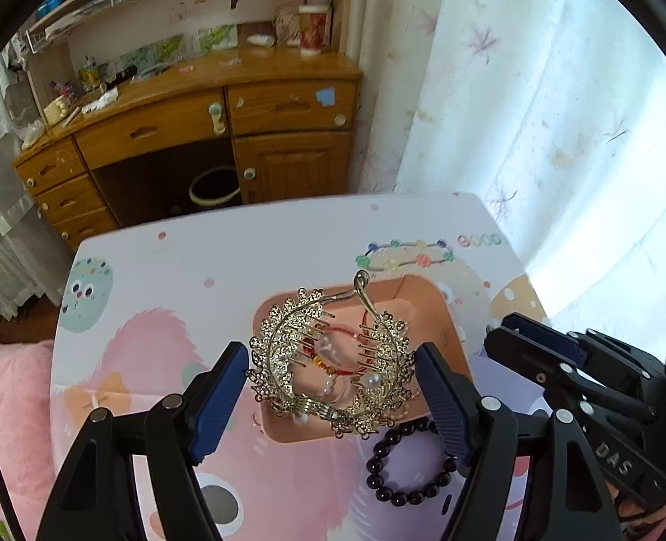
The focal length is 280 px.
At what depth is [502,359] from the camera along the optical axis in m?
0.120

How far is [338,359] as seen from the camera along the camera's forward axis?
249 mm

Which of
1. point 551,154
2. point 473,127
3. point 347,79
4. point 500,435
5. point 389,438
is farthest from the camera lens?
point 347,79

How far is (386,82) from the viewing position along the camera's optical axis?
1.586ft

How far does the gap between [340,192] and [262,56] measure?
53.3 centimetres

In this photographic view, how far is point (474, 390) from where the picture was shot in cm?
7.9

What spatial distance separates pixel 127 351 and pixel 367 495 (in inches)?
11.08

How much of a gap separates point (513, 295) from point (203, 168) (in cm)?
123.6

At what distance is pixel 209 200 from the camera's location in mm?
992

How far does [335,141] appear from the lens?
28.79 inches

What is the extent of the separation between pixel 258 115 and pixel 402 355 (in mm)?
700

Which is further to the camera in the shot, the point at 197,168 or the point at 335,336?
the point at 197,168

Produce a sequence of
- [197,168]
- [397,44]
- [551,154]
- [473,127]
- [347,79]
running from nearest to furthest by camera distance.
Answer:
1. [551,154]
2. [473,127]
3. [397,44]
4. [347,79]
5. [197,168]

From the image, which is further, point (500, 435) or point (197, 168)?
point (197, 168)

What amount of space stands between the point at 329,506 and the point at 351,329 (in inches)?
6.90

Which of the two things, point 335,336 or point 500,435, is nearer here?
point 500,435

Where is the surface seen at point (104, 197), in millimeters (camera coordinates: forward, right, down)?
(670, -762, -250)

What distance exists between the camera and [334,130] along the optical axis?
70.3cm

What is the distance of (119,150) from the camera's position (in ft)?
1.843

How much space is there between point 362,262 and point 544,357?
234 millimetres

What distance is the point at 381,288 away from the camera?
0.866 feet

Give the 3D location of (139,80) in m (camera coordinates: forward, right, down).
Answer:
(0.572, -0.621, -0.624)

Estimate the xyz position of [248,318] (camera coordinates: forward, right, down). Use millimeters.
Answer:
(270, -86, 48)
